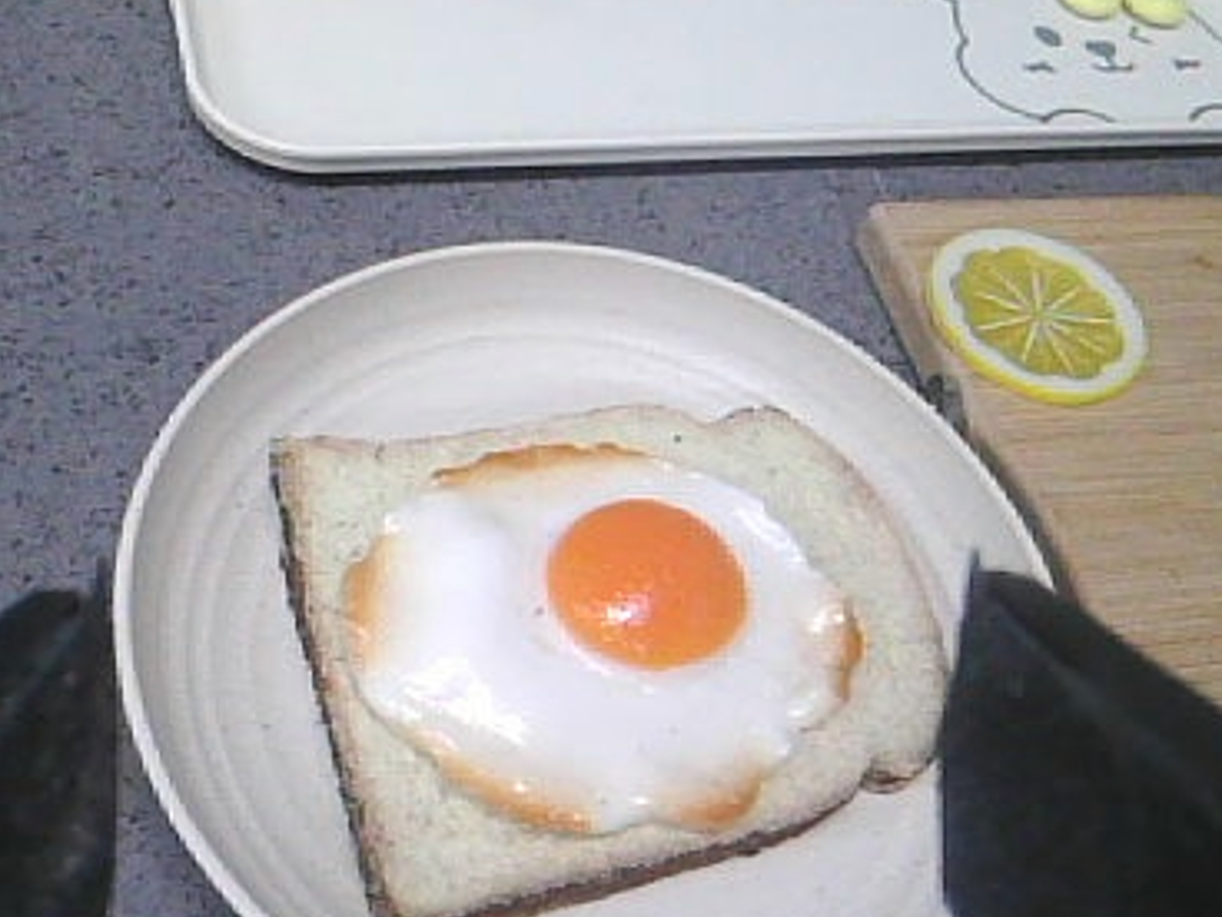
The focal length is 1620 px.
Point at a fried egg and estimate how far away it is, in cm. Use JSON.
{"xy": [592, 626], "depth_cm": 32.6}
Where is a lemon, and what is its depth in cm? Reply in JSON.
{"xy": [1027, 304], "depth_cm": 43.2}
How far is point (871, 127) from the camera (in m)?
0.483
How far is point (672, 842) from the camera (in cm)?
30.7
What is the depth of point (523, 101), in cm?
47.3
